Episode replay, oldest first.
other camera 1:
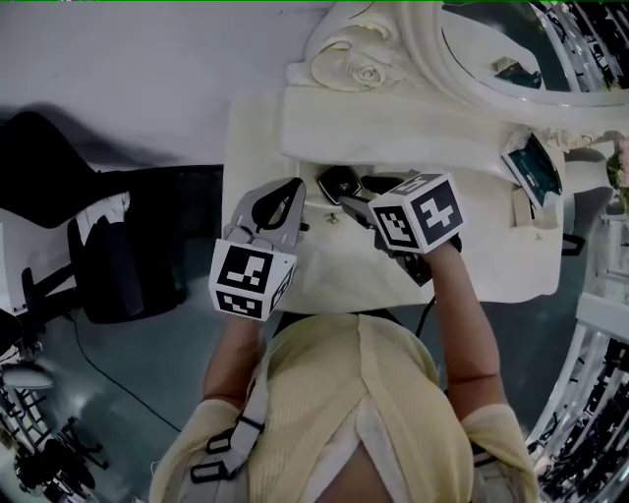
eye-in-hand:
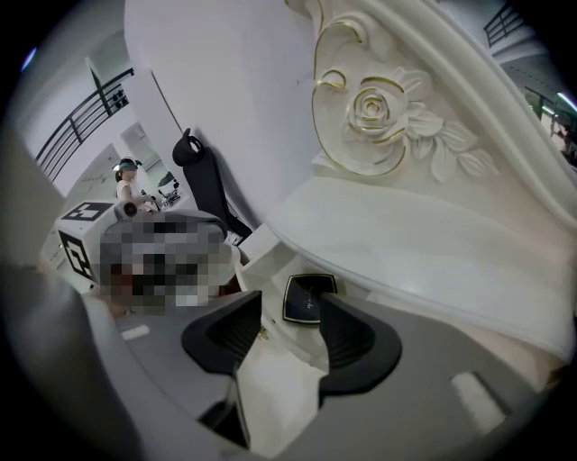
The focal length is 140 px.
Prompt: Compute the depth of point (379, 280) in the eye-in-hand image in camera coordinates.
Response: 9.2 cm

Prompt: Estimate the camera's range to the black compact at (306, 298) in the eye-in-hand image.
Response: 15.6 cm

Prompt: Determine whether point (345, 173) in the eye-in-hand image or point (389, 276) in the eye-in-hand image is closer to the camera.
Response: point (389, 276) in the eye-in-hand image

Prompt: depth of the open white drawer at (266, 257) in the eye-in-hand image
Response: 18.9 cm

